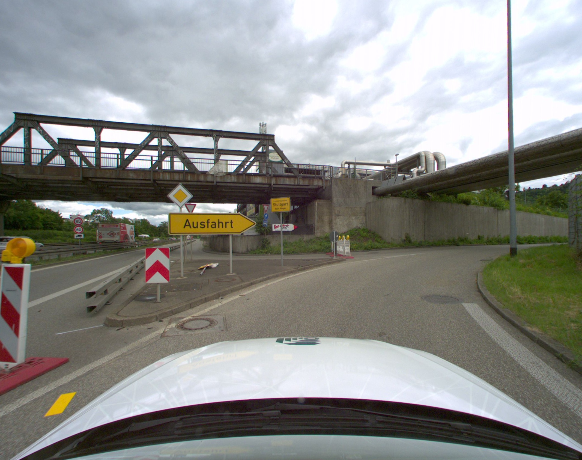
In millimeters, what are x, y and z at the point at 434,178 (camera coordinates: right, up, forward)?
(10787, 3808, 19845)

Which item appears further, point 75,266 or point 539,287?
point 75,266

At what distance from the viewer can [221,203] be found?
31378mm

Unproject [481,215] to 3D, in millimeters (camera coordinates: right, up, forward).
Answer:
(18977, 1398, 26082)

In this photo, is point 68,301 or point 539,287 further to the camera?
point 68,301

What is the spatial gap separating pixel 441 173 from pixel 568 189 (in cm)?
1305

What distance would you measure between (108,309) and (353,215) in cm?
2289

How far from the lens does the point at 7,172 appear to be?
1978cm

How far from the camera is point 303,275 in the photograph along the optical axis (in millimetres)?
9676

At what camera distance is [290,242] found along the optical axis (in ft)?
78.3

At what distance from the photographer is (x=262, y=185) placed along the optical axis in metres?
25.7

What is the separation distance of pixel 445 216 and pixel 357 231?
8.26m

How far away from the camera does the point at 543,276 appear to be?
676 centimetres

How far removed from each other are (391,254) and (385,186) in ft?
35.0

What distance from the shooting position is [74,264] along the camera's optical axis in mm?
15252

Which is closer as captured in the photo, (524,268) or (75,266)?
(524,268)

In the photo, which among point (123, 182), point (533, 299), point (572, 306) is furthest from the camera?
point (123, 182)

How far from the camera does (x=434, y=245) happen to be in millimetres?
22073

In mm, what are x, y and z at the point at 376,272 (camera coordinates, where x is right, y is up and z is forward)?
(3265, -1605, 10033)

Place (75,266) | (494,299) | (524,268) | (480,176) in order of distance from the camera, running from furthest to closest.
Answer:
1. (480,176)
2. (75,266)
3. (524,268)
4. (494,299)

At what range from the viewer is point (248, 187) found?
83.3ft

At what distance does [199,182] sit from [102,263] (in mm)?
10575

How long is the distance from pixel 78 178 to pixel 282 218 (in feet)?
131
